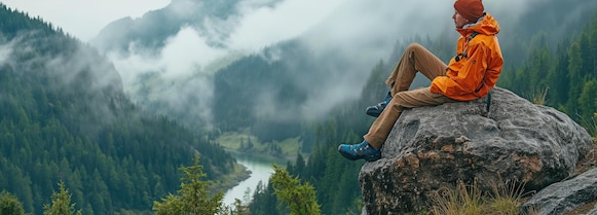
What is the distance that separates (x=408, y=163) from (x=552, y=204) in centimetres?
257

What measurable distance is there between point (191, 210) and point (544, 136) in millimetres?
19665

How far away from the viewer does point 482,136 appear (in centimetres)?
1097

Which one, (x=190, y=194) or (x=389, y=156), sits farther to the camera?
(x=190, y=194)

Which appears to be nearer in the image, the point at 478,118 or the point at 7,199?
the point at 478,118

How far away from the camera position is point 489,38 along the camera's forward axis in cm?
1113

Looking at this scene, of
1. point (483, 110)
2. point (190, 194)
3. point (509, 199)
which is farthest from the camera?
point (190, 194)

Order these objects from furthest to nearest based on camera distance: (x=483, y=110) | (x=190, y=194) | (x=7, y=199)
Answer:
1. (x=7, y=199)
2. (x=190, y=194)
3. (x=483, y=110)

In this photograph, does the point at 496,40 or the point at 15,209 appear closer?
the point at 496,40

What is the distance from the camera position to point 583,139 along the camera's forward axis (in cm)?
1231

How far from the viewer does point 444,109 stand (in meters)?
11.6

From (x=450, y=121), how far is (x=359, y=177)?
7.27ft

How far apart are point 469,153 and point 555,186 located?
1.53 m

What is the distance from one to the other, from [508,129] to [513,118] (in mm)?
494

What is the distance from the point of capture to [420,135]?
1106 centimetres

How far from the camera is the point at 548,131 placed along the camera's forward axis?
1129cm

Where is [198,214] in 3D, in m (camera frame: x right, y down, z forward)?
(-4.67, 5.01, 27.68)

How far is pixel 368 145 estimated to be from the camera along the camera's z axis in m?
12.4

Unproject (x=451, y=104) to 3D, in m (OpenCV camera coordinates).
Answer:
(3.03, -0.06, 11.72)

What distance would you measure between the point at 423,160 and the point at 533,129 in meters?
2.20

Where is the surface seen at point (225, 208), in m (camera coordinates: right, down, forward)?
(-3.59, 4.95, 29.06)

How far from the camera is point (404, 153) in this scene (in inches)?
437

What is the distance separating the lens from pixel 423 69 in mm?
12909
